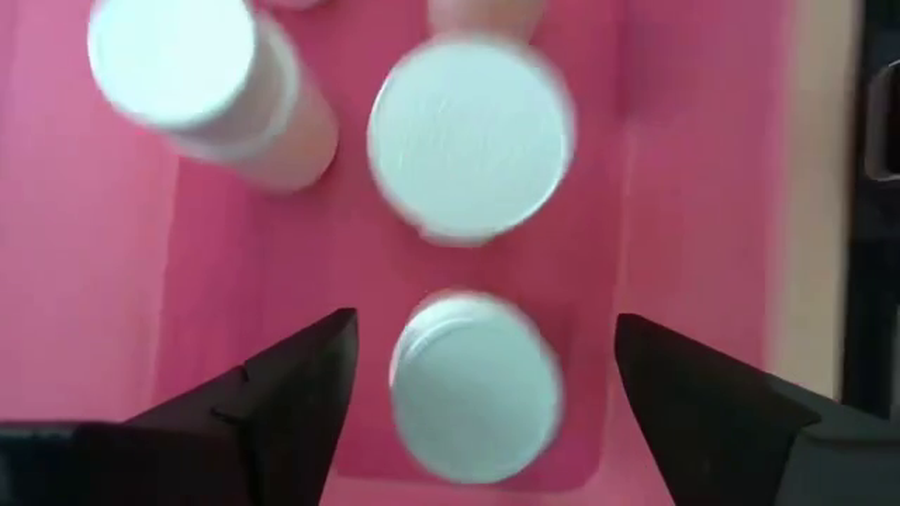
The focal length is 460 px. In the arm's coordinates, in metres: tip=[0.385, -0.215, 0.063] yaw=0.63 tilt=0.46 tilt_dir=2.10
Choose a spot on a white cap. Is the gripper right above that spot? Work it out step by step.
White cap: at (476, 385)
Where the gripper would land: (495, 335)
Gap right in the picture ≈ -0.006 m
Gap up in the picture ≈ -0.009 m
Picture right, in the arm's axes = (cos(yaw), sin(yaw)) = (cos(0.63), sin(0.63)) = (0.808, 0.589)
Picture up, in the arm's axes = (-sin(yaw), cos(yaw)) = (-0.589, 0.808)
Move = gap right × picture right + gap up × picture up = -0.006 × (0.808, 0.589) + (-0.009) × (-0.589, 0.808) = (0.000, -0.011) m
Goal = tip + move = (0.385, -0.215) + (0.000, -0.011) = (0.385, -0.226) m
Distance to move = √(0.000² + (-0.011)²) = 0.011 m
Lined up (within 0.02 m)? 0.011 < 0.02, so yes
